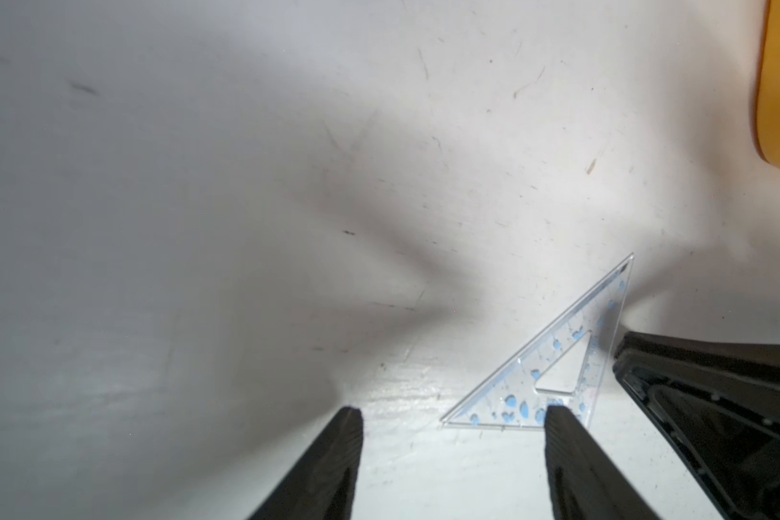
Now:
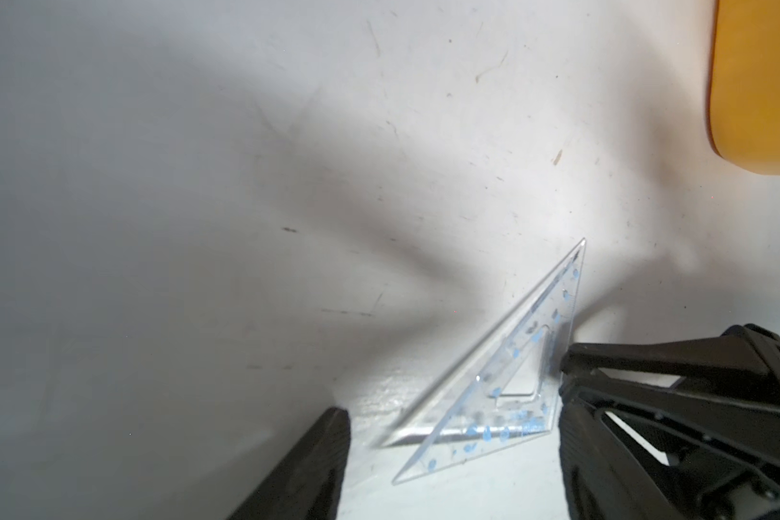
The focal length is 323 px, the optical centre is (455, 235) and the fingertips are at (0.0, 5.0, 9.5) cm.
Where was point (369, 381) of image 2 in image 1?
[410, 368]
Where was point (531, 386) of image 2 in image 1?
[572, 385]
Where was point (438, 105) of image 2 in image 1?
[479, 121]
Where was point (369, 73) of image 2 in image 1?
[418, 94]
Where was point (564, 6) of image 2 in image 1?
[602, 21]
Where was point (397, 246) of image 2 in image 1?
[437, 248]
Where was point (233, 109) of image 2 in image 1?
[306, 130]
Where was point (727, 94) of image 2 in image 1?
[776, 98]
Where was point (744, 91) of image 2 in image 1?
out of view
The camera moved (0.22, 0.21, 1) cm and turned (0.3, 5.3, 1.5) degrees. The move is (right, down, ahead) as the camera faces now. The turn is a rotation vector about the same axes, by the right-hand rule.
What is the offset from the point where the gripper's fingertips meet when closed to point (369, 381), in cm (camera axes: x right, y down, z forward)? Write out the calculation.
In image 1: (410, 368)
Lens distortion: small
Corrected for the turn = (410, 368) rotated by (-0.3, -5.3, -1.5) degrees = (383, 374)
Shift in x = 383 − 369 = 14 px
Pixels from centre = 383 − 455 = -72 px
Depth = (focal length × move right − pixels from centre × move ahead) ÷ shift = (323 × 0.22 − (-72) × 1) ÷ 14 = (71.06 − (-72)) ÷ 14 = 143.06 ÷ 14 = 10.2 cm
Right of the camera ≈ -2.7 cm
Down from the camera ≈ 4.3 cm
From the fingertips = (right, down, depth) − fingertips = (-2.7, 4.3, 10.2) − (0.0, 5.0, 9.5) = (-2.7, -0.7, 0.7) cm
Between the fingers? maybe
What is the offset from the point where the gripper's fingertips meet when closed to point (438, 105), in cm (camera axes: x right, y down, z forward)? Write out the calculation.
In image 1: (479, 121)
Lens distortion: small
Corrected for the turn = (479, 121) rotated by (-0.3, -5.3, -1.5) degrees = (446, 123)
Shift in y = 123 − 105 = 18 px
Pixels from centre = 123 − 235 = -112 px
Depth = (focal length × move down − pixels from centre × move ahead) ÷ shift = (323 × 0.21 − (-112) × 1) ÷ 18 = (67.83 − (-112)) ÷ 18 = 179.83 ÷ 18 = 10.0 cm
Right of the camera ≈ -0.5 cm
Down from the camera ≈ -3.8 cm
From the fingertips = (right, down, depth) − fingertips = (-0.5, -3.8, 10.0) − (0.0, 5.0, 9.5) = (-0.5, -8.8, 0.5) cm
Between the fingers? no
